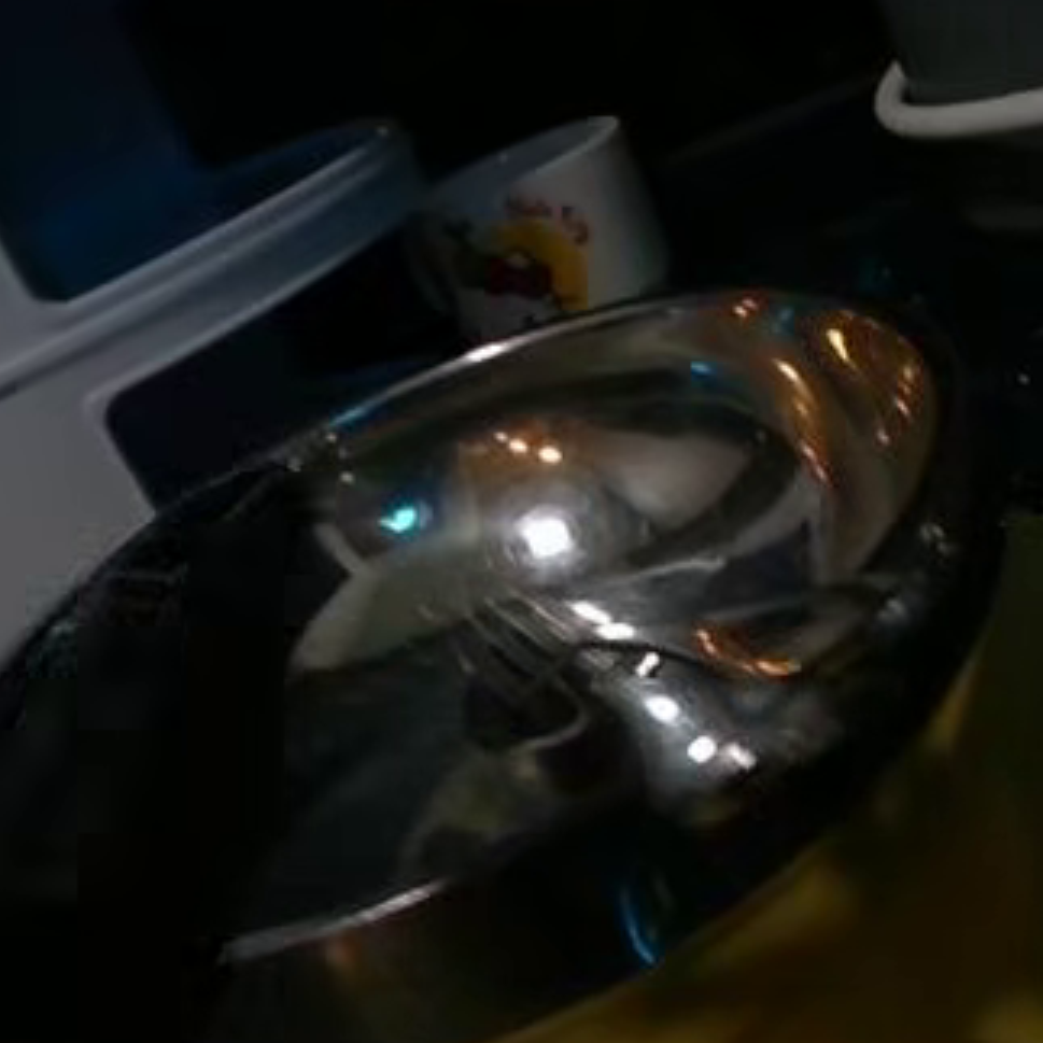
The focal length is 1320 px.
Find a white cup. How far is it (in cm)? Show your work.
Pixel: (540, 237)
Endpoints: (435, 273), (646, 193)
Size in pixels = √((646 − 435)² + (273 − 193)²) = 226 px
Real size ≈ 8.4 cm
Distance from the camera = focal length × real size / size in pixels = 1320 × 8.4 / 226 = 49.1 cm
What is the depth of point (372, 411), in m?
0.280
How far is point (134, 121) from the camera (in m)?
0.528
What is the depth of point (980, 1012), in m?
0.143
